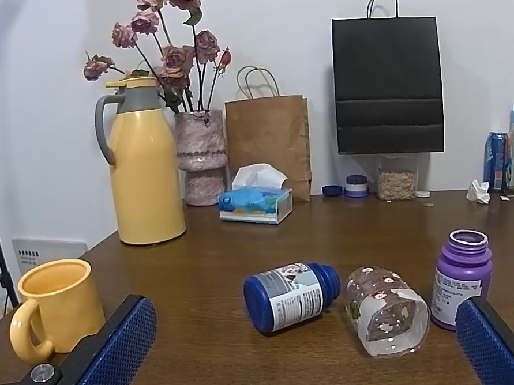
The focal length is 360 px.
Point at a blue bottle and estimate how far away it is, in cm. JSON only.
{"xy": [283, 297], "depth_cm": 33.8}
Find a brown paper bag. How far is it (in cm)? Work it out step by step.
Location: (267, 130)
Opposite edges: (226, 136), (308, 132)
Size in the image = √((308 − 226)² + (136 − 132)²) = 82 px
Actual size ≈ 20.6 cm
Distance from the camera = focal length × actual size ÷ size in the image = 360 × 20.6 ÷ 82 = 90.4 cm
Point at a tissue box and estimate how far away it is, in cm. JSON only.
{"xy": [248, 203], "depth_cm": 70.7}
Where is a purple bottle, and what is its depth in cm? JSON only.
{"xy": [462, 265], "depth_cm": 32.0}
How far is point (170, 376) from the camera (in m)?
0.283
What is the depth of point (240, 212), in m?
0.715
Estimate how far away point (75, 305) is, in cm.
29.6
